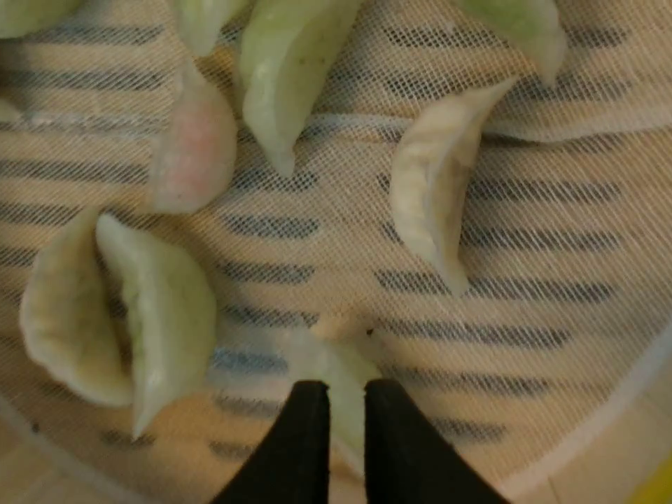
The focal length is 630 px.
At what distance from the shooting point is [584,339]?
0.18 m

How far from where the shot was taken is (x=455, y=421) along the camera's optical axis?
0.19m

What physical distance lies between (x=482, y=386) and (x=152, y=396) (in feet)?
0.31

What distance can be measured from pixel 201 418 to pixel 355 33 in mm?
123

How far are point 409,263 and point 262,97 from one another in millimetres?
62

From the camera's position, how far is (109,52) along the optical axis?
18.8 cm

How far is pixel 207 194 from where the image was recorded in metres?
0.18

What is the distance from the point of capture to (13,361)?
199mm

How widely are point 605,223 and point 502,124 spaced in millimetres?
39

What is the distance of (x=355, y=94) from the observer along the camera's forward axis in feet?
0.58

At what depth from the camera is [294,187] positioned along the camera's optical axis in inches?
7.20

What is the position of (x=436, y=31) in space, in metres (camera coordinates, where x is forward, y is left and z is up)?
(0.172, -0.027, 0.059)

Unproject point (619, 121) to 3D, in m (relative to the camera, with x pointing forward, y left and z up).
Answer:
(0.172, -0.075, 0.035)

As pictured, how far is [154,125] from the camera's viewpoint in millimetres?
186

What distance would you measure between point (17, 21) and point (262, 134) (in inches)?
3.14

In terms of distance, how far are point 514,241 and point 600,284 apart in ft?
0.09

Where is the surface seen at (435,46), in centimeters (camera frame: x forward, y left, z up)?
(17.3, -2.7, 5.5)

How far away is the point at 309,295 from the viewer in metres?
0.19
